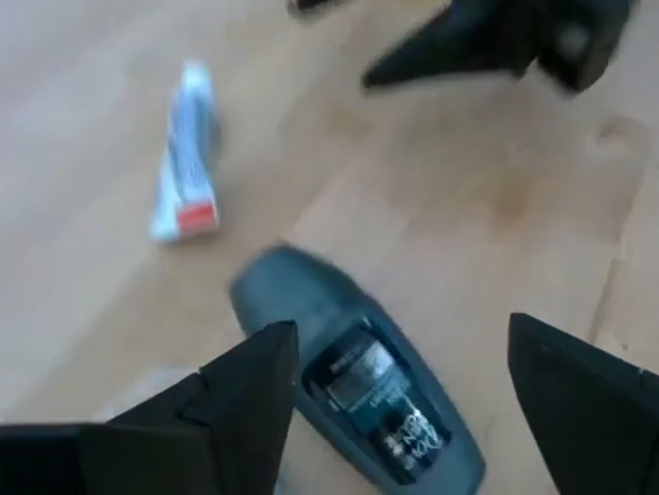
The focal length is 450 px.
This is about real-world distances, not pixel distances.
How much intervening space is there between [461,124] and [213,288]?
0.519 ft

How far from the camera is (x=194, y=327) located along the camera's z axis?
19.1cm

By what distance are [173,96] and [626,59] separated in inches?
10.97

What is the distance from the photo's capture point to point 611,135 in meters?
0.236

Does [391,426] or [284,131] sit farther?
[284,131]

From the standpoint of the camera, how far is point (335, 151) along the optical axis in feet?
0.776

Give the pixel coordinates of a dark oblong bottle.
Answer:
[359, 377]

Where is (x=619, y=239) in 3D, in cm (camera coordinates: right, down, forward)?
(14.0, -0.4, 20.3)

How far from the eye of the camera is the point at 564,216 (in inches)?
8.30

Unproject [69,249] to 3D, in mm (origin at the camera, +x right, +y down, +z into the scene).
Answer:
(-120, 1, 213)

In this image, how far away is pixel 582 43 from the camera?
0.155 metres

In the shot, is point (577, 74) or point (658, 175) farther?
point (658, 175)

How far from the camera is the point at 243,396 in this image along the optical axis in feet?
0.231

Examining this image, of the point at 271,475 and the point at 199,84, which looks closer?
the point at 271,475

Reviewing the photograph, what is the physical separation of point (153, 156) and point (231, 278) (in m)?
0.087

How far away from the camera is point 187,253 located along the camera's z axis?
0.209 metres

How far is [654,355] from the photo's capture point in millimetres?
175

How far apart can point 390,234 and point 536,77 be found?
0.146 metres
